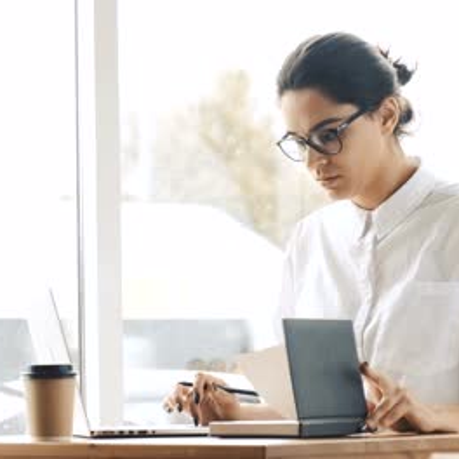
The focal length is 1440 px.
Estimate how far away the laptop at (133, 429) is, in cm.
238.1
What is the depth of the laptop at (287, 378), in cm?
217.0
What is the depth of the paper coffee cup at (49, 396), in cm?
239.3
